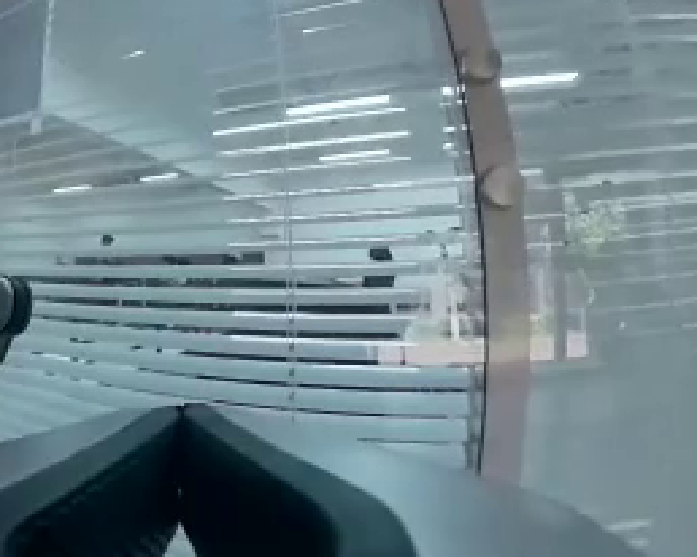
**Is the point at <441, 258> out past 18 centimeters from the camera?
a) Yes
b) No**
a) Yes

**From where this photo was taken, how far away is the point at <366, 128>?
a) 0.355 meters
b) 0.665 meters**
a) 0.355 meters

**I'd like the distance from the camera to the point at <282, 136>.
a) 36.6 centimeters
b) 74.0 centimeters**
a) 36.6 centimeters

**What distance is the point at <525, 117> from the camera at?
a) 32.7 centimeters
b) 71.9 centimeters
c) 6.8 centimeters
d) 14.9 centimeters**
a) 32.7 centimeters

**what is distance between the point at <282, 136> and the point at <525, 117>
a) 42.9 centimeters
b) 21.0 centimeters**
b) 21.0 centimeters

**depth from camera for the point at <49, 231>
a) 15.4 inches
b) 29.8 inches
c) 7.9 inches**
a) 15.4 inches

